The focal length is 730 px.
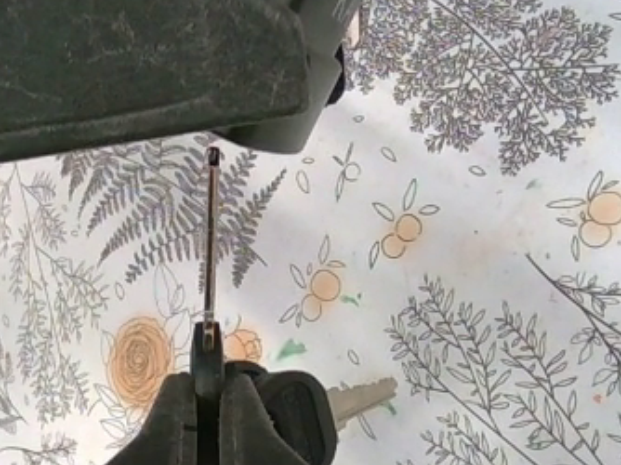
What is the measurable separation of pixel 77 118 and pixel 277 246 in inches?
7.45

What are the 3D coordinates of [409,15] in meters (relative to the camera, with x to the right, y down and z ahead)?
(0.034, -0.075, 0.268)

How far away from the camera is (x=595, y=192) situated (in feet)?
0.73

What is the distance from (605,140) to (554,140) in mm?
14

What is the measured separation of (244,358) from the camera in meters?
0.28

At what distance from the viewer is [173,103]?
0.09m

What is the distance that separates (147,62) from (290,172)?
19.2 centimetres

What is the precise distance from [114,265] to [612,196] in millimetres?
210

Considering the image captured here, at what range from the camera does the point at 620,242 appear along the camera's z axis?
215 mm

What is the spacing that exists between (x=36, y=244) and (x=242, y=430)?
0.964ft

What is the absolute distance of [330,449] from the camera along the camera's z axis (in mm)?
174

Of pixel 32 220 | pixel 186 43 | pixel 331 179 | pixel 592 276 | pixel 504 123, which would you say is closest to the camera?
pixel 186 43

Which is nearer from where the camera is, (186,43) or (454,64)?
(186,43)

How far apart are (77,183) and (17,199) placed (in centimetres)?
5.1

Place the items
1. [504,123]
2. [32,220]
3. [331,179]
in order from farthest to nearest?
[32,220], [331,179], [504,123]

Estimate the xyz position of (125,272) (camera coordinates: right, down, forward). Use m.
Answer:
(-0.084, 0.018, 0.326)

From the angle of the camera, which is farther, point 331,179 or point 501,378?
point 331,179

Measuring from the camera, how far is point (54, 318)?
34.9 cm

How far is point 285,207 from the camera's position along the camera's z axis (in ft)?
0.93

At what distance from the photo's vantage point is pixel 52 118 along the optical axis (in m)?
0.09

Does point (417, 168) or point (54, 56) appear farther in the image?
point (417, 168)

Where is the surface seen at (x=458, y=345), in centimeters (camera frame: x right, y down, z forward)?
(4.6, 3.6, 23.5)

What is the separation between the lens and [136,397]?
30.8cm
